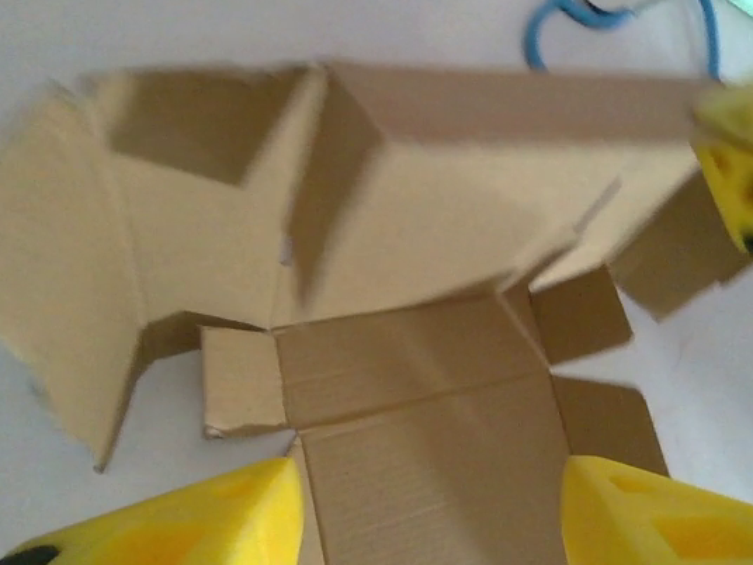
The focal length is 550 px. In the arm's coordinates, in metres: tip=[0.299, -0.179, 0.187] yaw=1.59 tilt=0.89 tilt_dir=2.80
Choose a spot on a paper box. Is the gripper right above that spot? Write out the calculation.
Paper box: pixel (436, 464)
Going straight down, the gripper lands at: (280, 490)
Error right in the picture ~ 0.074 m
Error up in the picture ~ 0.012 m
Picture right, in the arm's axes = (cos(yaw), sin(yaw)) = (cos(1.59), sin(1.59)) = (-0.019, 1.000)
Picture up, in the arm's axes = (-sin(yaw), cos(yaw)) = (-1.000, -0.019)
Move = error right * picture right + error up * picture up = 0.074 * (-0.019, 1.000) + 0.012 * (-1.000, -0.019) = (-0.013, 0.074) m
Goal = tip + move = (0.299, -0.179) + (-0.013, 0.074) = (0.286, -0.105) m
Distance to move = sqrt((-0.013)**2 + 0.074**2) = 0.075 m
Lined up (within 0.02 m)? 0.075 >= 0.02, so no
